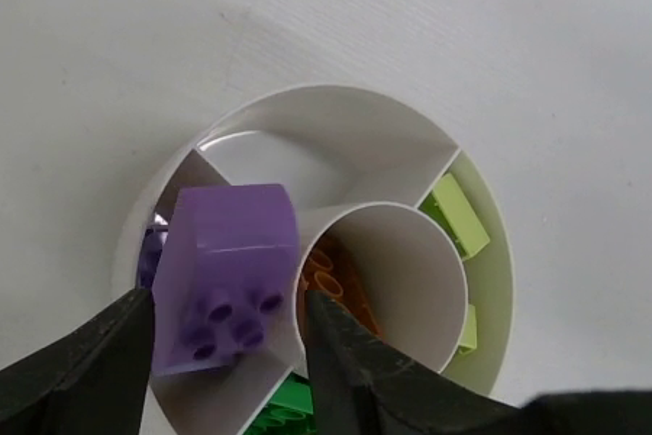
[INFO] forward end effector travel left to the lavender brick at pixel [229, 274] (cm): 0.6
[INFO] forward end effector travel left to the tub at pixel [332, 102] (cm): 8.6
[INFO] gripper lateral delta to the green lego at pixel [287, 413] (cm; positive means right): 2.0
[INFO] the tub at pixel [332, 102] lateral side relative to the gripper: right
